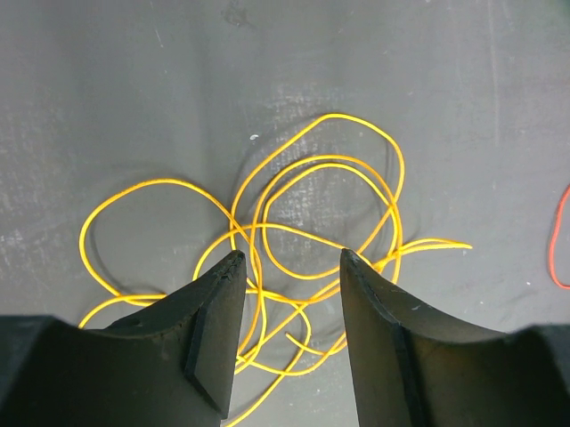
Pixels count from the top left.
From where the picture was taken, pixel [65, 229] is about 15.7cm away.
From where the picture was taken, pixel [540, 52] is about 23.0cm away.
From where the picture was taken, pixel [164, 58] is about 15.2cm away.
